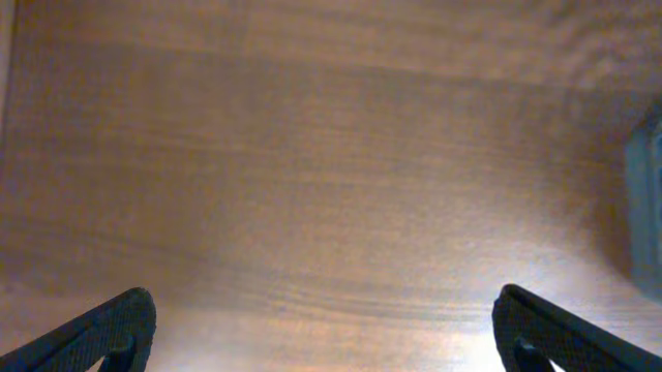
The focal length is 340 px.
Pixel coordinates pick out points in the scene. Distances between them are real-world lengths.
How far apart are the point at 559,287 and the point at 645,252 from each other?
0.089 meters

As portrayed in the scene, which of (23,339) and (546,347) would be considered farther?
(23,339)

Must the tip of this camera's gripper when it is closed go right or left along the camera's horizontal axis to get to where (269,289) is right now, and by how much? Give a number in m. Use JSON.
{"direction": "left", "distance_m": 0.066}

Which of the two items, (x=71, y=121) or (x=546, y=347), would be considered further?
(x=71, y=121)

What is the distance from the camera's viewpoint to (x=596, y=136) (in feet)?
1.203

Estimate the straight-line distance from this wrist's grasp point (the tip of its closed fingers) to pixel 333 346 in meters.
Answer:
0.293

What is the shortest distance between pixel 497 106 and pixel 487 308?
0.719 ft

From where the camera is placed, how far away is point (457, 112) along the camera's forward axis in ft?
1.197

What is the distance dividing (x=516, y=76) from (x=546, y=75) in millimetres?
34

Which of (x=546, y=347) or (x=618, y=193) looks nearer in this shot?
(x=546, y=347)

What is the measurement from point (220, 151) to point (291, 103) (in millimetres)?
91

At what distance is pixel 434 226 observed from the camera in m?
0.361

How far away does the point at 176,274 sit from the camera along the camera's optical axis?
1.162 feet

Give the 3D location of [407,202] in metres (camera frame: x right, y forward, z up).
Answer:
(0.080, 0.361, -0.016)

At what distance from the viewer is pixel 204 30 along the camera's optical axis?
36.3cm

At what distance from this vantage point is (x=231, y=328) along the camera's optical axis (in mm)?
354

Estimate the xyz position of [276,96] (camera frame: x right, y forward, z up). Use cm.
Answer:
(-6.0, 36.2, 9.8)

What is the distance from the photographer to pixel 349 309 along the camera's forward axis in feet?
1.170

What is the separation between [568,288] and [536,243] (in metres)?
0.061

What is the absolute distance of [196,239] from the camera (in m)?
0.356

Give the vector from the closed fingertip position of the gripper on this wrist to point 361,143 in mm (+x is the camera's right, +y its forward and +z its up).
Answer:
(32, 267, 81)

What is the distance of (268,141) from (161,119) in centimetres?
11.7

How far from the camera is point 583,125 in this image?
36.7 centimetres

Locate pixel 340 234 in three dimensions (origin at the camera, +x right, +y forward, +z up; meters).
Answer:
(0.009, 0.359, -0.050)

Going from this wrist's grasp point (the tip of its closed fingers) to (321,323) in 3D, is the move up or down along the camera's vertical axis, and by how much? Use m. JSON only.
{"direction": "down", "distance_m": 0.112}
